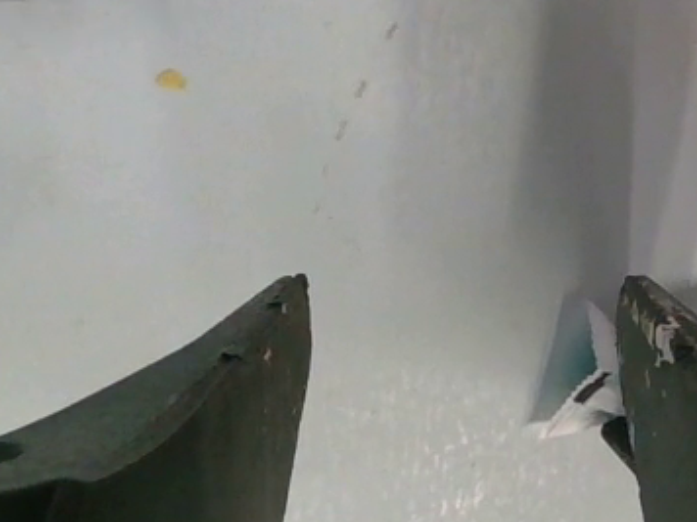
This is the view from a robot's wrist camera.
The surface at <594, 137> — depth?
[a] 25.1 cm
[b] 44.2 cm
[a]
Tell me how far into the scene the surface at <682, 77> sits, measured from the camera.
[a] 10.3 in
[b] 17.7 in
[a]
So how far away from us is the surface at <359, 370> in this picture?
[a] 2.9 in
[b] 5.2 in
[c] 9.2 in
[c]
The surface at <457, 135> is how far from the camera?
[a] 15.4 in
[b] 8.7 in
[b]
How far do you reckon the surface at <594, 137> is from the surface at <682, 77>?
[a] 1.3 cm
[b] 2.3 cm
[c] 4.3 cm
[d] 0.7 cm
[c]
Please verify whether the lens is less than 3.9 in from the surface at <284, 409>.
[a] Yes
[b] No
[b]
